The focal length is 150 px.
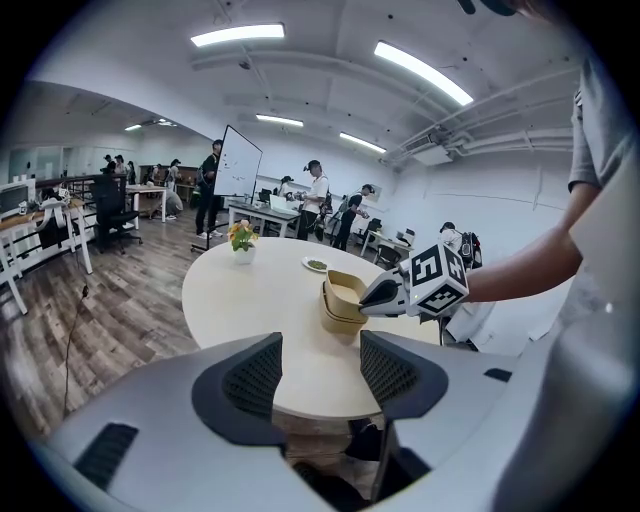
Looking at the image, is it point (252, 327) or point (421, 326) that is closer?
point (252, 327)

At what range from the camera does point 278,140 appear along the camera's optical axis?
4001 mm

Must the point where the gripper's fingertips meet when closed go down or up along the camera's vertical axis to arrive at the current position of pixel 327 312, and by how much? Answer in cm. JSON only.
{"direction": "down", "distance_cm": 7.1}

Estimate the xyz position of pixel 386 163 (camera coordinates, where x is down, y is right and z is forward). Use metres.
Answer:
(-3.116, 2.185, 4.284)

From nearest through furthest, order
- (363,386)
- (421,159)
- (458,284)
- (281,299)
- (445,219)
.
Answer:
(458,284) < (363,386) < (281,299) < (445,219) < (421,159)

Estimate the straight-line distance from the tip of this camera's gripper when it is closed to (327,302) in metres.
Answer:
0.250

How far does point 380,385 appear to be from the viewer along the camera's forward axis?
0.082m

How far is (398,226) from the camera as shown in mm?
4111

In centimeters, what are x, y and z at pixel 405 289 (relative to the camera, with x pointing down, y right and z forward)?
(5.4, 14.6, 23.6)

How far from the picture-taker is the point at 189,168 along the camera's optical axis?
358.9 centimetres

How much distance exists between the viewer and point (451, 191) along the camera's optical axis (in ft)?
7.890

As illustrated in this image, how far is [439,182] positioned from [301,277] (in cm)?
402.2

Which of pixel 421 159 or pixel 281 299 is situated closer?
pixel 281 299

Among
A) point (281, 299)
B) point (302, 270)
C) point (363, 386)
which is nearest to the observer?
point (363, 386)

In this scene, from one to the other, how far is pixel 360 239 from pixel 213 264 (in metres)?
4.808

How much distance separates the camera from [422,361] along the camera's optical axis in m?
0.059

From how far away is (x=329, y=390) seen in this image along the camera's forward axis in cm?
20.7

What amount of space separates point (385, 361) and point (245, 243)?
516mm

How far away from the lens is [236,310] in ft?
1.047

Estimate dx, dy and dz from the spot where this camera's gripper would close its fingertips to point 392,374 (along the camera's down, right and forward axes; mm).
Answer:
(18, 36, -36)

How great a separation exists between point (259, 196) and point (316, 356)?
4.590 m

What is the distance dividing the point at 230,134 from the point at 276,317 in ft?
7.613

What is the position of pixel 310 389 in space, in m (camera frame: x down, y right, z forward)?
(0.216, -0.016, 0.202)

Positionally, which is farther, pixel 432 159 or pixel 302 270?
pixel 432 159

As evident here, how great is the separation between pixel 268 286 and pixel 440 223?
3534 millimetres

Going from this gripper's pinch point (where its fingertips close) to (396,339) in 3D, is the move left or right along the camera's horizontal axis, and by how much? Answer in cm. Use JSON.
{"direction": "right", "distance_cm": 4.5}

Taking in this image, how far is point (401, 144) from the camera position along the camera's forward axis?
287.9cm
